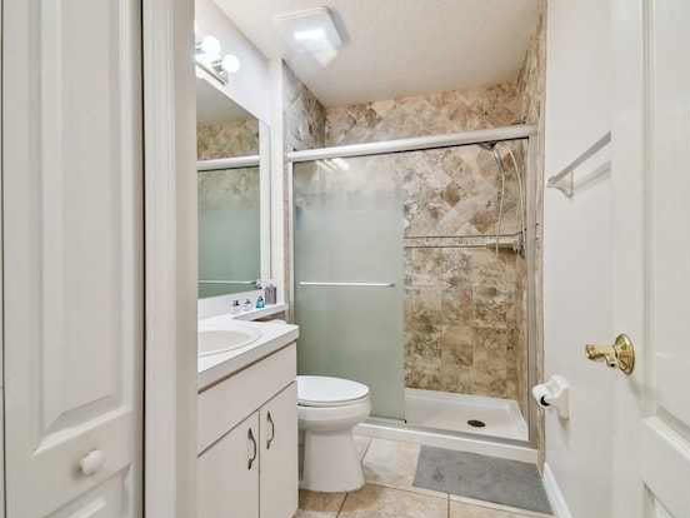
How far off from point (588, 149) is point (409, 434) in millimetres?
1869

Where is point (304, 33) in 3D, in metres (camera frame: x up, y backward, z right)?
(1.38, -2.06, -0.25)

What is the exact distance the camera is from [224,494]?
3.28 ft

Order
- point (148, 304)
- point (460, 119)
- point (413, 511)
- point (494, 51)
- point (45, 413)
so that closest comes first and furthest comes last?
1. point (45, 413)
2. point (148, 304)
3. point (413, 511)
4. point (494, 51)
5. point (460, 119)

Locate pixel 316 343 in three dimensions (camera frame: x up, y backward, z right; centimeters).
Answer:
(-61, -247, -21)

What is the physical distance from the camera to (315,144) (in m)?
2.93

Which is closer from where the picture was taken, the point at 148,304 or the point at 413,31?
the point at 148,304

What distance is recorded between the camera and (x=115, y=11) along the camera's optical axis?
60cm

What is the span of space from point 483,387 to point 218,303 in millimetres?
2206

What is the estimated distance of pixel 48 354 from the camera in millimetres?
504

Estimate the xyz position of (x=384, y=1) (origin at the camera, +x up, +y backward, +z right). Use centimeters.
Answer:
(139, -184, 21)

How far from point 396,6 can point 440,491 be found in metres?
2.57

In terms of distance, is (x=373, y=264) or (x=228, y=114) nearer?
(x=228, y=114)

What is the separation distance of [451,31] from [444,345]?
2286 millimetres

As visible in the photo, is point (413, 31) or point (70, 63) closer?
point (70, 63)

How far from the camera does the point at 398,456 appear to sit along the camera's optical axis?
2.05 m

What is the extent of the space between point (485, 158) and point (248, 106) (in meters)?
1.85

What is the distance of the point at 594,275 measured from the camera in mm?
1214

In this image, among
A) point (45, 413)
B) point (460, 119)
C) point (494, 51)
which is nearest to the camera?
point (45, 413)

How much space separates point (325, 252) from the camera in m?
2.45

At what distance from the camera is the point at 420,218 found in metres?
2.97

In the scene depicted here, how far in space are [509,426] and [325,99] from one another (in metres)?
2.95

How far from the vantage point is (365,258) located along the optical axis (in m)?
2.37
